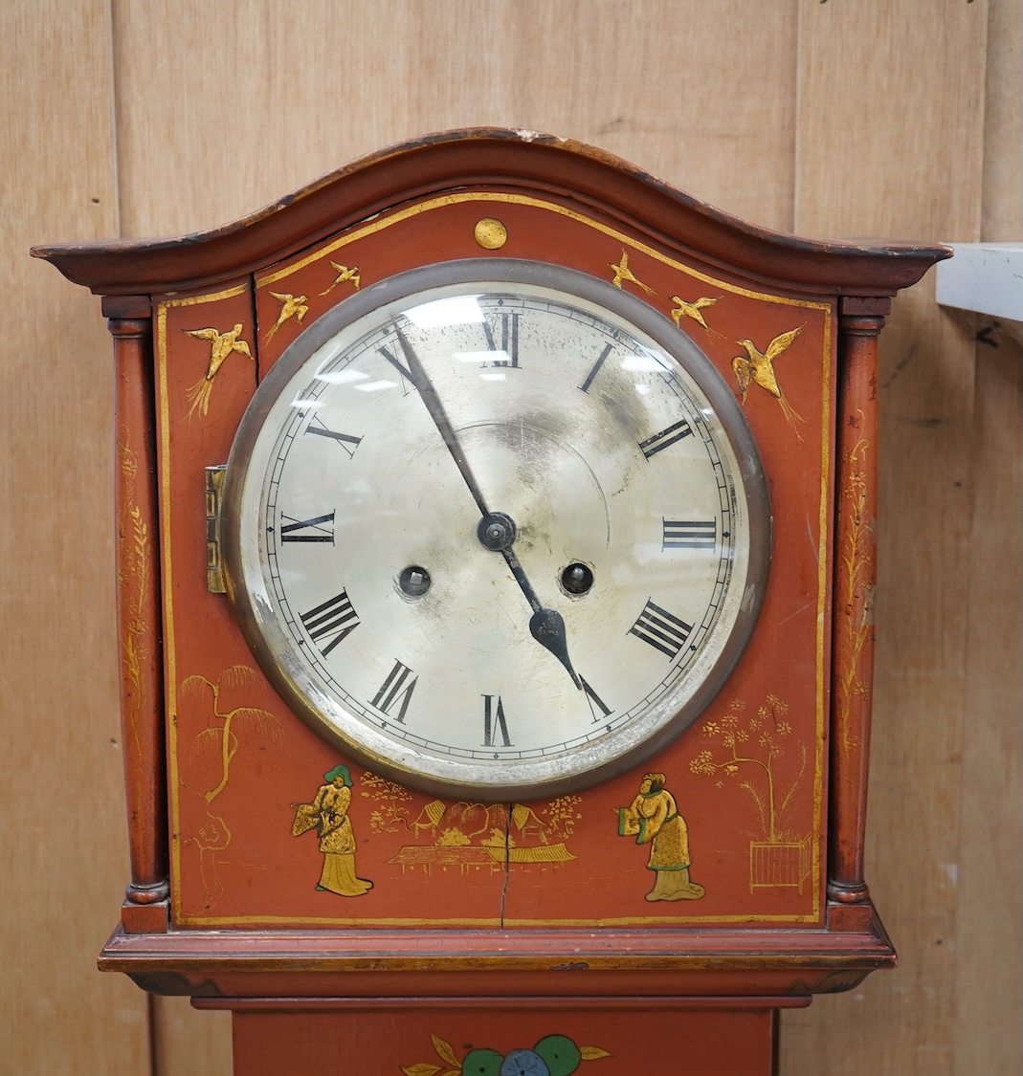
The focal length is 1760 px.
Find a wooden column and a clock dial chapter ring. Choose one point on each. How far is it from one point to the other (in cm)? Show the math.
Wooden column: pixel (138, 610), depth ≈ 67.1 cm
Clock dial chapter ring: pixel (519, 488), depth ≈ 66.3 cm
Difference across the image ≈ 15.2 cm
Depth difference = 67.1 − 66.3 = 0.8 cm
Total distance = √(difference across the image² + depth difference²) = √(15.2² + 0.8²) = 15.2 cm
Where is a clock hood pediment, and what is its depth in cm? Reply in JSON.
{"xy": [503, 173], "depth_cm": 65.5}
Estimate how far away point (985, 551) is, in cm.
79.8
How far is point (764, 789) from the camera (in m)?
0.684
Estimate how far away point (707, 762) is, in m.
0.683
